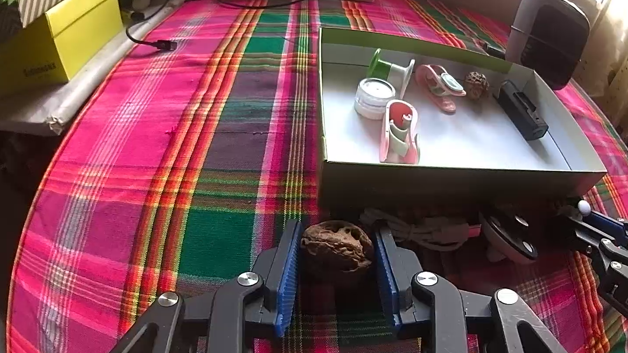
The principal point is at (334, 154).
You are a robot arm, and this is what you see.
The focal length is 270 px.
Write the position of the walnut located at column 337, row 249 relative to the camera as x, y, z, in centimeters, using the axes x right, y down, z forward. (0.1, 3.5, 10.2)
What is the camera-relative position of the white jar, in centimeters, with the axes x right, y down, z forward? (2.5, -4.4, 17.6)
